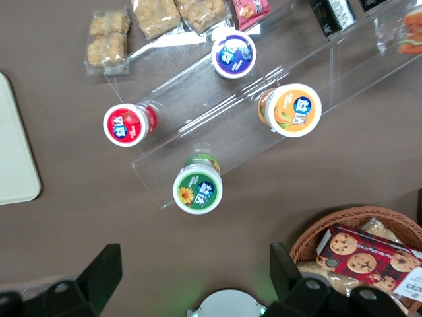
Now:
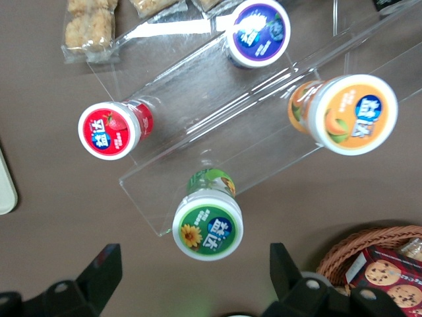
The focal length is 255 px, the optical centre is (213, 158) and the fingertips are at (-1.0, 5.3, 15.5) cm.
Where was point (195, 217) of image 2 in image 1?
[188, 181]
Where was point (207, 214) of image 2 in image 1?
[197, 179]
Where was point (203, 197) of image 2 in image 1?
[194, 167]
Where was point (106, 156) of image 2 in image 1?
[123, 143]
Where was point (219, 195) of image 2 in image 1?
[206, 167]
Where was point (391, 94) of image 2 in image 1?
[316, 95]
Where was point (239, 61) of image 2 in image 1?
[220, 74]
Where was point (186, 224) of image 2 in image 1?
[183, 187]
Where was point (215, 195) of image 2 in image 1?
[203, 166]
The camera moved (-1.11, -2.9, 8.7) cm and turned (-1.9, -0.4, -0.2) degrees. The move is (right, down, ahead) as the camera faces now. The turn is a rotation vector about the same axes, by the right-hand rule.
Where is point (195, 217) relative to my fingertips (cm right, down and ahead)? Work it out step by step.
Same point in image 1: (188, 181)
Lens distortion: small
Corrected for the turn = (188, 181) rotated by (1.9, 0.4, 0.2) degrees = (190, 172)
Disparity in y = 172 - 217 = -45 px
Pixels from centre = 172 - 158 = 14 px
Depth = (focal length × move down - pixels from centre × move ahead) / disparity = (255 × (-2.9) - 14 × 8.7) / (-45) = (-739.5 - 121.8) / (-45) = -861.3 / (-45) = 19.1 cm
Right of the camera = (x - centre x) × depth / focal length = (195 - 213) × 19.1 / 255 = -1.3 cm
Down from the camera = (y - centre y) × depth / focal length = (217 - 158) × 19.1 / 255 = 4.4 cm
From the fingertips = (right, down, depth) - fingertips = (-1.3, 4.4, 19.1) - (-1.0, 5.3, 15.5) = (-0.3, -0.9, 3.6) cm
Between the fingers? no
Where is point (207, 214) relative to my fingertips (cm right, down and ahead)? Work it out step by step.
Same point in image 1: (197, 179)
Lens distortion: small
Corrected for the turn = (197, 179) rotated by (1.9, 0.4, 0.2) degrees = (199, 170)
Disparity in y = 170 - 214 = -44 px
Pixels from centre = 170 - 158 = 12 px
Depth = (focal length × move down - pixels from centre × move ahead) / disparity = (255 × (-2.9) - 12 × 8.7) / (-44) = (-739.5 - 104.4) / (-44) = -843.9 / (-44) = 19.2 cm
Right of the camera = (x - centre x) × depth / focal length = (207 - 213) × 19.2 / 255 = -0.5 cm
Down from the camera = (y - centre y) × depth / focal length = (214 - 158) × 19.2 / 255 = 4.2 cm
From the fingertips = (right, down, depth) - fingertips = (-0.5, 4.2, 19.2) - (-1.0, 5.3, 15.5) = (0.5, -1.1, 3.7) cm
Between the fingers? no
